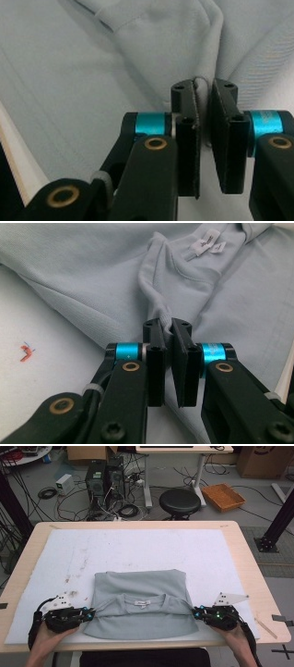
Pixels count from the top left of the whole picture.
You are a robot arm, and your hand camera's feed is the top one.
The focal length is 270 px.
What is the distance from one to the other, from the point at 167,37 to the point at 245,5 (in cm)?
5.4

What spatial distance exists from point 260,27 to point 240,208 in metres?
0.10

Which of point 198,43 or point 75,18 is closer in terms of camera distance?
point 198,43

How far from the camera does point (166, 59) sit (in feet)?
0.50

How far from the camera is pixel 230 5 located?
0.544 ft

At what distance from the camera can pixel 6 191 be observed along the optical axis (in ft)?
0.80

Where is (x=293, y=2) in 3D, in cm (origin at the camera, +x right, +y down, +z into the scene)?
(8.8, -6.5, 14.8)

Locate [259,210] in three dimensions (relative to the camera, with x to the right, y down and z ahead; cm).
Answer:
(3.2, 2.9, 7.4)

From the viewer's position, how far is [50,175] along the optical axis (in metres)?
0.14

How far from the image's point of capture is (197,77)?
119 mm

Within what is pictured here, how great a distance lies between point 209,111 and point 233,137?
0.03m

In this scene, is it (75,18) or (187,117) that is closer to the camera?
(187,117)

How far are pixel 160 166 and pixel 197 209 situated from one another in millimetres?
58

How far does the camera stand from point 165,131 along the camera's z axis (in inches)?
3.49

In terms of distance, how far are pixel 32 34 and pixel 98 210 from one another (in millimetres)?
188

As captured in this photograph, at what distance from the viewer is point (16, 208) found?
23.4 centimetres

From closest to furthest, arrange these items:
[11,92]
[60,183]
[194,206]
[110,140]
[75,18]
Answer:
[60,183] < [194,206] < [110,140] < [11,92] < [75,18]

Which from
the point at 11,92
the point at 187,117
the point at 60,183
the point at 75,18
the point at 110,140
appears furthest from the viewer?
the point at 75,18

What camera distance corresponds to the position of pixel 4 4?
253 mm

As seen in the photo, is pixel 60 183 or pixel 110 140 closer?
pixel 60 183

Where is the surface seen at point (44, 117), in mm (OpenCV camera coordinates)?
(-58, 4, 159)

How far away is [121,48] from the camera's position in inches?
6.93

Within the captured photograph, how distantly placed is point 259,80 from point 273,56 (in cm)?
1.6
